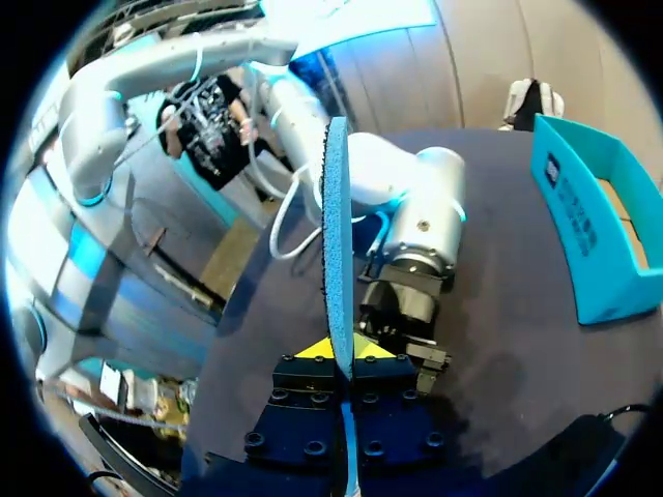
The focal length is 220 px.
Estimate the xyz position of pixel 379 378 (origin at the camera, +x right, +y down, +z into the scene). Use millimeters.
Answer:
(13, 47, 73)

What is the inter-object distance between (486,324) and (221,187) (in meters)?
1.267

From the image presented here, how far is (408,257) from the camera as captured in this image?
9.09 inches

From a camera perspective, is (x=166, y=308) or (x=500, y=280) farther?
(x=166, y=308)

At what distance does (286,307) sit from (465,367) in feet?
0.969

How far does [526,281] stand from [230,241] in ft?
7.838

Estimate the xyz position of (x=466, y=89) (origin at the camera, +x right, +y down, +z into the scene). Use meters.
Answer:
(0.917, -1.256, 1.110)

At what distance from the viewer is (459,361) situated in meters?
0.219

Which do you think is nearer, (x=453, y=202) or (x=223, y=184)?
(x=453, y=202)

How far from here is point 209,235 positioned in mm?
2041

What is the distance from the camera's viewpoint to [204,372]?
13.09 inches

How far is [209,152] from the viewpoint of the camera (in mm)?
878

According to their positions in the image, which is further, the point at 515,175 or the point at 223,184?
the point at 223,184

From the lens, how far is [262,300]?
1.282 ft

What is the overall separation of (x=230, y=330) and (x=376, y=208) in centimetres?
35.8

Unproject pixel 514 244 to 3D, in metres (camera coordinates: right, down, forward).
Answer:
(0.268, -0.015, 0.272)

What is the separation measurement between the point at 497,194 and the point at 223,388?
63.8 cm

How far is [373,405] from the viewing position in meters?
0.063

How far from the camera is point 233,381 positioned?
0.303m

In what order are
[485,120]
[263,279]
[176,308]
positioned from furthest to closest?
1. [485,120]
2. [176,308]
3. [263,279]

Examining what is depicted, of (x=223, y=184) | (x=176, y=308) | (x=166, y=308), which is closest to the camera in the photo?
(x=166, y=308)

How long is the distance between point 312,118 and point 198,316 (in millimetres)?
747

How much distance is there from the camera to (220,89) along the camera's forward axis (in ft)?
2.502
